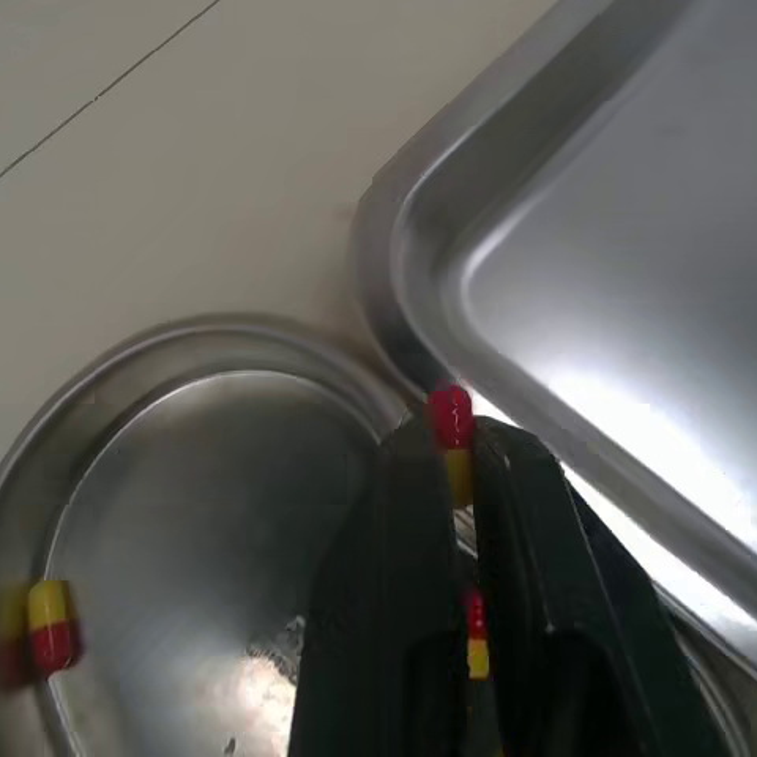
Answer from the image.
In this image, the depth of the tray at x=637, y=237 is roughly 0.18m.
The longest side of the capsule at x=55, y=642 is approximately 0.02m.
The estimated depth of the capsule at x=55, y=642 from the camera is 0.14m.
